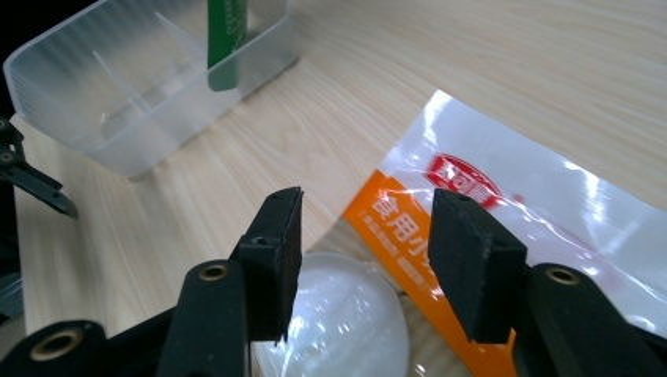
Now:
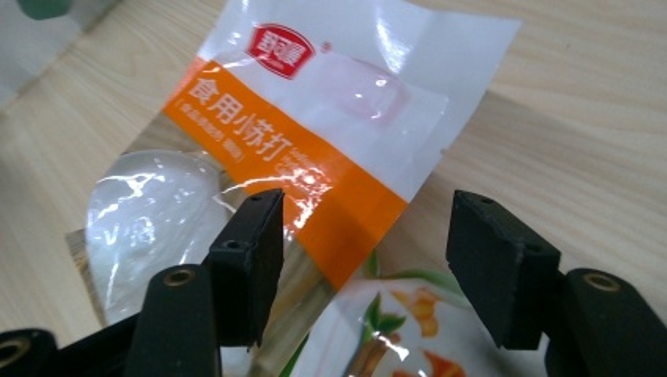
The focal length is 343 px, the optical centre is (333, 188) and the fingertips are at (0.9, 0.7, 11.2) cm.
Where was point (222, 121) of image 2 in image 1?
[398, 238]
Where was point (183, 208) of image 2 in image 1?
[354, 314]
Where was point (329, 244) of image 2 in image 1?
out of view
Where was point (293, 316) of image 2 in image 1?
out of view
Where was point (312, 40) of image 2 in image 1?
[500, 186]
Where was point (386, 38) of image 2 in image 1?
[593, 214]
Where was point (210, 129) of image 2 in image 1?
[386, 243]
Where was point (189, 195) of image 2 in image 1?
[363, 305]
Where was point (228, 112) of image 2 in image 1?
[405, 231]
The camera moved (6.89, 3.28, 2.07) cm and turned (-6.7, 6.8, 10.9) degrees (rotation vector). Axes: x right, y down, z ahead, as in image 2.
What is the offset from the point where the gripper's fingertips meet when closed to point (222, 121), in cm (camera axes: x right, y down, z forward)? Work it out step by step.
In image 1: (398, 238)
Lens distortion: small
With the camera's turn undone = (398, 238) rotated by (6.7, -6.8, -10.9) degrees = (361, 188)
Shift in x = 361 - 222 = 139 px
Pixels from centre = 361 - 333 = 28 px
Depth = (focal length · move right - pixels from centre · move ahead) / shift = (343 · 6.89 - 28 · 2.07) / 139 = (2363.27 - 57.96) / 139 = 2305.31 / 139 = 16.6 cm
Right of the camera = (x - centre x) · depth / focal length = (222 - 333) · 16.6 / 343 = -5.4 cm
Down from the camera = (y - centre y) · depth / focal length = (121 - 188) · 16.6 / 343 = -3.2 cm
Offset = (right, down, depth) - fingertips = (-5.4, -3.2, 16.6) - (0.9, 0.7, 11.2) = (-6.3, -3.9, 5.4) cm
Is that point where the fingertips would close? no
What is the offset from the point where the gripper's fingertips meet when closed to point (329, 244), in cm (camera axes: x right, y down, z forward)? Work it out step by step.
In image 1: out of view, so can't triangulate
Depth ≈ 12.0 cm
Right of the camera = (x - centre x) · depth / focal length = (329 - 333) · 12.0 / 343 = -0.1 cm
Down from the camera = (y - centre y) · depth / focal length = (244 - 188) · 12.0 / 343 = 2.0 cm
Offset = (right, down, depth) - fingertips = (-0.1, 2.0, 12.0) - (0.9, 0.7, 11.2) = (-1.0, 1.3, 0.8) cm
Is that point where the fingertips would close? maybe
